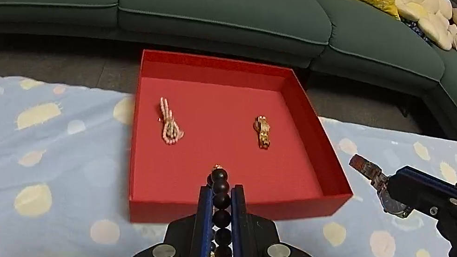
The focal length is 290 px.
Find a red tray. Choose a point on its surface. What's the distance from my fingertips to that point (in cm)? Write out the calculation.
Where the fingertips would meet: pixel (224, 200), depth ≈ 13.1 cm
Red tray: pixel (216, 98), depth ≈ 43.3 cm
Forward = object depth - fingertip depth = 43.3 - 13.1 = 30.2 cm
Right of the fingertips ≈ -1.2 cm
Down from the fingertips ≈ -7.4 cm
Straight-line distance = √(forward² + right² + down²) = √(30.2² + (-1.2)² + (-7.4)²) = 31.1 cm
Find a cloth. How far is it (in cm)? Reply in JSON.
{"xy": [25, 199], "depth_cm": 24.2}
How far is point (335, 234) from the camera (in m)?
0.313
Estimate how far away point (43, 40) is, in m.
1.048
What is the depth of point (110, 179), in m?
0.294
